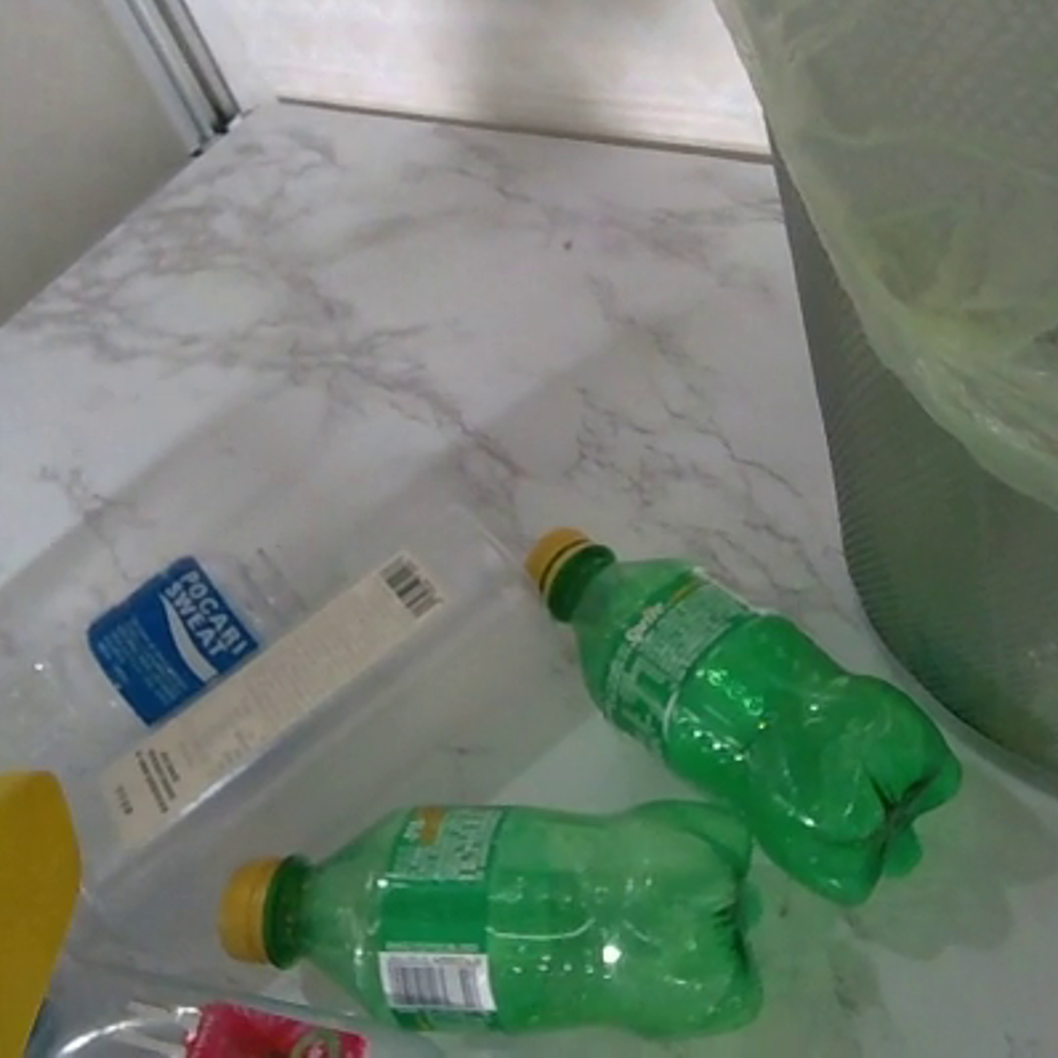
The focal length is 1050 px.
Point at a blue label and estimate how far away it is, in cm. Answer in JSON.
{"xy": [171, 639], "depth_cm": 36.8}
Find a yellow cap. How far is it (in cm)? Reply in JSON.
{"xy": [248, 886], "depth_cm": 31.5}
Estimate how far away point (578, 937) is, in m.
0.273
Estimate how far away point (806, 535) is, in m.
0.407
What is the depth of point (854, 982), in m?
0.299
